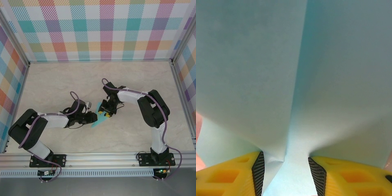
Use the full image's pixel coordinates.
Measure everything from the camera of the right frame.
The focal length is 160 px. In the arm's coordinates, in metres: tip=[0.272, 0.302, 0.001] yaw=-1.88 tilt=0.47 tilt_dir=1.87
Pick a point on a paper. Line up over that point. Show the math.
Paper: pixel (281, 61)
Going straight down, the gripper lands at: (290, 157)
Offset right in the image ≈ -0.008 m
Offset up in the image ≈ 0.056 m
Image right, in the arm's axes = (cos(yaw), sin(yaw)) = (cos(-1.88), sin(-1.88)) = (-0.304, -0.953)
Image up, in the arm's axes = (-sin(yaw), cos(yaw)) = (0.953, -0.304)
Move = offset right × image right + offset up × image up = -0.008 × (-0.304, -0.953) + 0.056 × (0.953, -0.304) = (0.056, -0.009) m
New position = tip + move = (0.272, 0.302) + (0.056, -0.009) = (0.328, 0.293) m
Distance to move = √(0.056² + (-0.009)²) = 0.057 m
Already lined up (within 0.02 m)? 0.057 ≥ 0.02, so no
